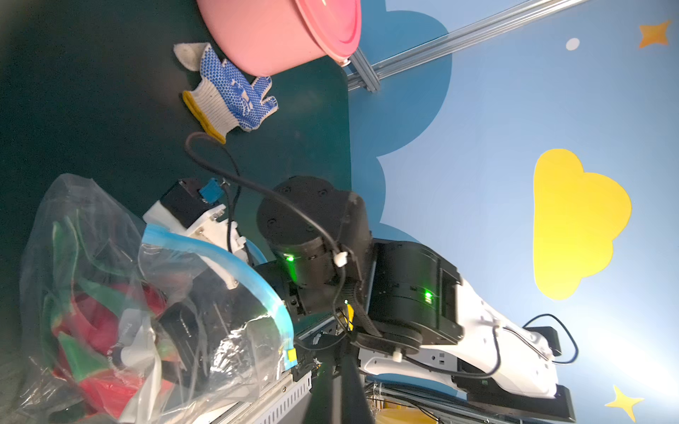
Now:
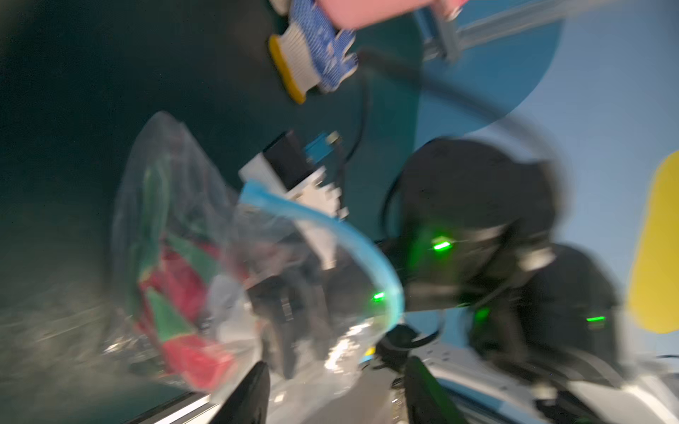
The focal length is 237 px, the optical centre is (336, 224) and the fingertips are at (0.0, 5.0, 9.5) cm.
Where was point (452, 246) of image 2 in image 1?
[296, 258]
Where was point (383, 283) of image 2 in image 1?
[258, 294]
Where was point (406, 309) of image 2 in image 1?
[299, 313]
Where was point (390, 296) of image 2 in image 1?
[267, 304]
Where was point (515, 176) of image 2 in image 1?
[332, 201]
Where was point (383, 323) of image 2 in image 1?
[267, 326]
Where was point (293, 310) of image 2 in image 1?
[190, 328]
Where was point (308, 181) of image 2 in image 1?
[204, 218]
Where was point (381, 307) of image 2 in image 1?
[262, 313]
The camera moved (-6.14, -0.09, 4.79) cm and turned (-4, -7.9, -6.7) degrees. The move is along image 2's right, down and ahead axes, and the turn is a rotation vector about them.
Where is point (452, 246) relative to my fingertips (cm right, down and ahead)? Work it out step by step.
In image 1: (296, 258)
Lens distortion: small
With the camera's turn undone = (296, 258) rotated by (4, 7.9, 6.7) degrees = (327, 238)
Shift in x = 327 - 452 = -125 px
Pixels from centre = 327 - 336 = -9 px
Depth = (focal length * move right - pixels from centre * move ahead) / shift = (237 * (-6.14) - (-9) * 4.79) / (-125) = (-1455.18 - (-43.11)) / (-125) = -1412.07 / (-125) = 11.3 cm
Right of the camera = (x - centre x) * depth / focal length = (452 - 336) * 11.3 / 237 = 5.5 cm
Down from the camera = (y - centre y) * depth / focal length = (246 - 224) * 11.3 / 237 = 1.0 cm
Offset = (right, down, depth) - fingertips = (5.5, 1.0, 11.3) - (0.0, 5.0, 9.5) = (5.5, -4.0, 1.8) cm
If I closed now, would that point be between the fingertips? no
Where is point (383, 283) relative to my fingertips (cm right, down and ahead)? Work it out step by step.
In image 1: (258, 294)
Lens distortion: small
With the camera's turn undone = (258, 294) rotated by (4, 7.9, 6.7) degrees = (288, 267)
Shift in x = 288 - 383 = -95 px
Pixels from centre = 288 - 336 = -48 px
Depth = (focal length * move right - pixels from centre * move ahead) / shift = (237 * (-6.14) - (-48) * 4.79) / (-95) = (-1455.18 - (-229.92)) / (-95) = -1225.26 / (-95) = 12.9 cm
Right of the camera ~ 2.6 cm
Down from the camera ~ 3.0 cm
Offset = (right, down, depth) - fingertips = (2.6, 3.0, 12.9) - (0.0, 5.0, 9.5) = (2.6, -2.0, 3.4) cm
If I closed now, would that point be between the fingertips? no
